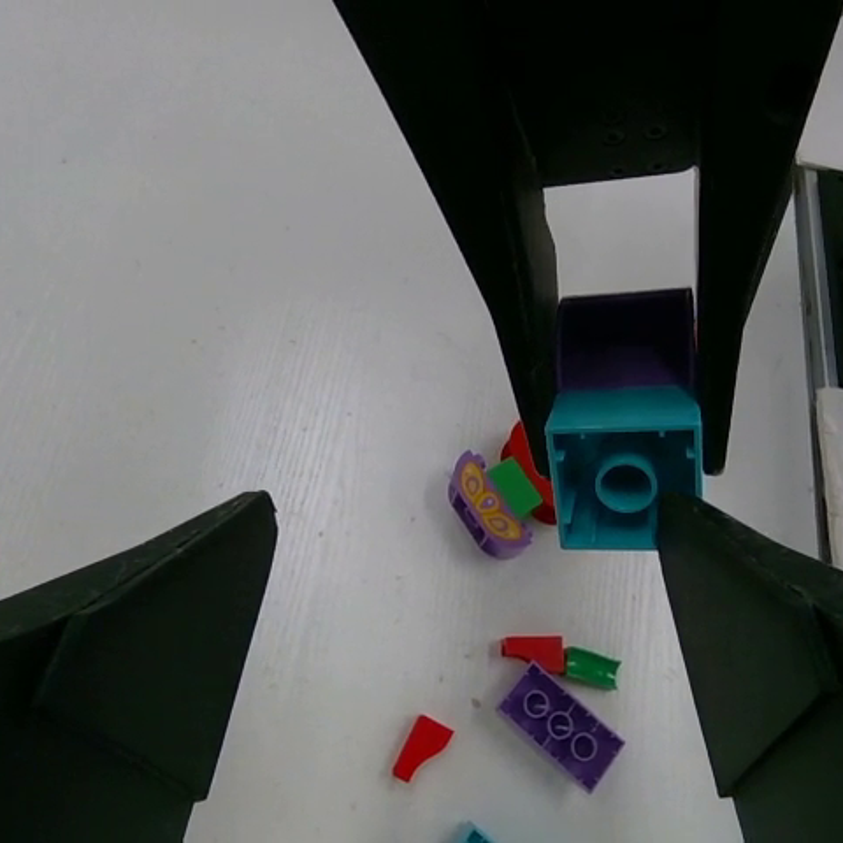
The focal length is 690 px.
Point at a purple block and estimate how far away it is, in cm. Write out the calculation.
Position in the image: (540, 706)
Endpoints: (515, 685), (607, 767)
Span in the image = √((607 − 515)² + (767 − 685)²) = 123 px
Real span ≈ 6.2 cm
Depth = focal length × real span / span in the image = 690 × 6.2 / 123 = 34.8 cm
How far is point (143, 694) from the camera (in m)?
0.094
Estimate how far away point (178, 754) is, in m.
0.105
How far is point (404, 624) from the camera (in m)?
0.381
